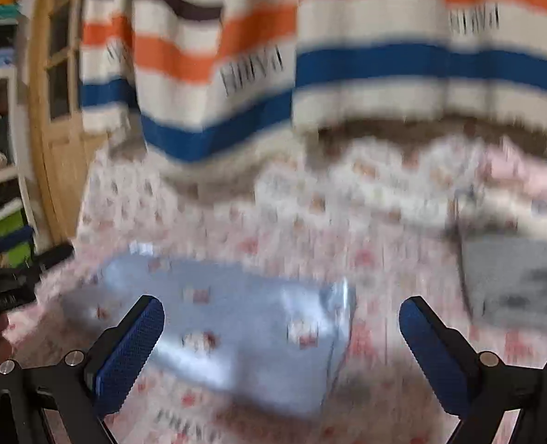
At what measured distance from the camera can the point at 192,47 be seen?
16.44 inches

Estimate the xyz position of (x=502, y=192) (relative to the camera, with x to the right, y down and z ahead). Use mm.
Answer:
(248, -30, 234)

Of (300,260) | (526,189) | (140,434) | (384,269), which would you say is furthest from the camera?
(300,260)

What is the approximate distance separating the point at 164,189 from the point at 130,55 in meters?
0.30

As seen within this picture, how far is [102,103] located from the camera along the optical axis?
1.540 ft

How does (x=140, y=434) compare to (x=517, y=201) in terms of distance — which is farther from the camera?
(x=517, y=201)

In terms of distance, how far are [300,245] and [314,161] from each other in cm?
14.1

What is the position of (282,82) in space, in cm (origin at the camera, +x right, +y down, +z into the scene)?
(1.3, -22.6, 42.2)

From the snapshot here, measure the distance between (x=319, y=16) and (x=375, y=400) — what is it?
0.43 metres

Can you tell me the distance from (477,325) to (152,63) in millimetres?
579

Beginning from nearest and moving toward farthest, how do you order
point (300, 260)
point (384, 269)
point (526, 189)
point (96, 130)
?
point (526, 189)
point (384, 269)
point (300, 260)
point (96, 130)

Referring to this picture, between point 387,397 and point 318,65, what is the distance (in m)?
0.38

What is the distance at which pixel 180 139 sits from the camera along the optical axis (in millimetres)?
429

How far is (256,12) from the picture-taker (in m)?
0.34

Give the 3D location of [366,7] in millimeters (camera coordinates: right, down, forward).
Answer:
(127, -297, 296)

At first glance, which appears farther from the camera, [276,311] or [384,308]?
[384,308]

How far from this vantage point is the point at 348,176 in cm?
44.9

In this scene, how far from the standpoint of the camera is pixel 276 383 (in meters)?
0.19

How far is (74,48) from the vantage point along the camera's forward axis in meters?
0.74

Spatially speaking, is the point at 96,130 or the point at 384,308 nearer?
the point at 384,308

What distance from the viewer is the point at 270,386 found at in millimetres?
187

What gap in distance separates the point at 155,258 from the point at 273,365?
0.671 ft

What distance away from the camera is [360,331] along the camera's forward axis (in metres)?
0.25
